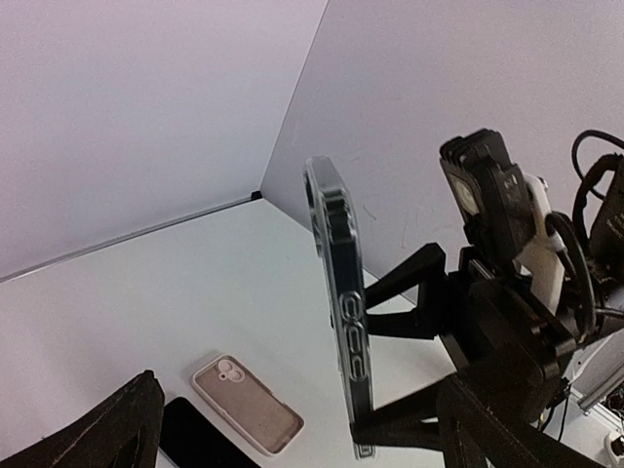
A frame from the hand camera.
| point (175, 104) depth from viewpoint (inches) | 21 |
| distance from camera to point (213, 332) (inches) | 18 |
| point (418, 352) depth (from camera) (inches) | 23 |
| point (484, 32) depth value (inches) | 20 |
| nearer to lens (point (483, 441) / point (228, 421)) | point (483, 441) |
